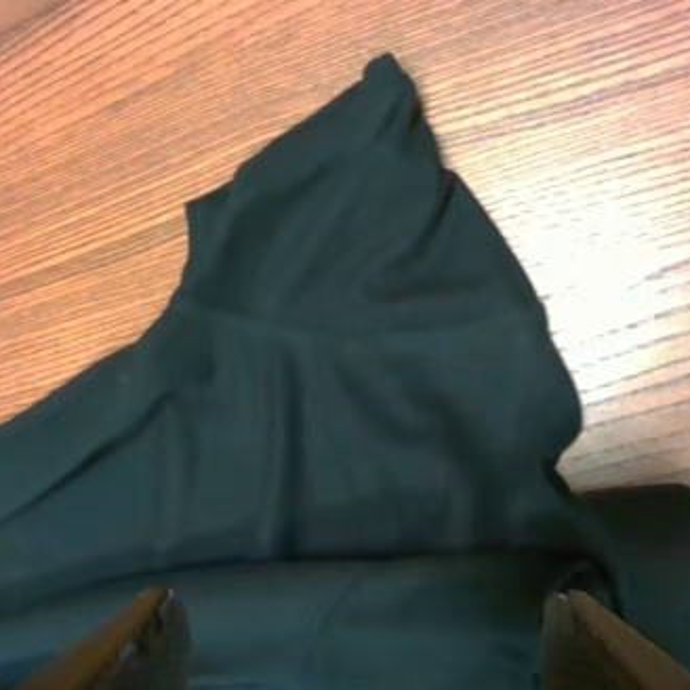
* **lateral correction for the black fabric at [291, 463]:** left
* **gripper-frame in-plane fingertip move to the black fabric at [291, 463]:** left 40 mm, then down 127 mm
